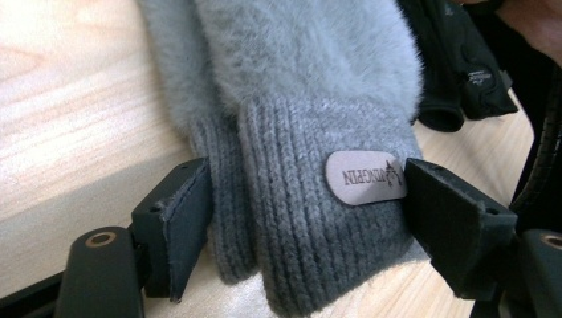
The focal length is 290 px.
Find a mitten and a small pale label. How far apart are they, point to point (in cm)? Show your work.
Mitten: pixel (317, 62), depth ≈ 11.1 cm
Small pale label: pixel (363, 172), depth ≈ 10.2 cm
Offset across the image ≈ 4.5 cm
Depth offset = 11.1 - 10.2 = 0.9 cm
Total distance = √(offset across the image² + depth offset²) = √(4.5² + 0.9²) = 4.6 cm
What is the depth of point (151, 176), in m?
0.11
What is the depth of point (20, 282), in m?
0.09
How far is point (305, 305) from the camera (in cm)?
8.9
